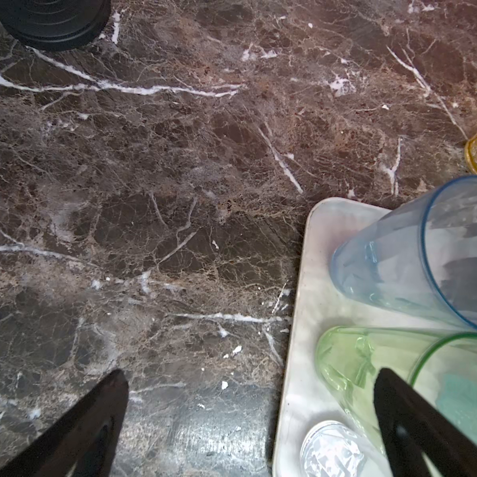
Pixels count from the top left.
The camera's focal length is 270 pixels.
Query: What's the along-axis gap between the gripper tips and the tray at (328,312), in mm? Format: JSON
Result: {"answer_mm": 143}
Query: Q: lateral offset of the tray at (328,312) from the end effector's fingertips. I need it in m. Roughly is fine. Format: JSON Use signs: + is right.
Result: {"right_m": 0.08}
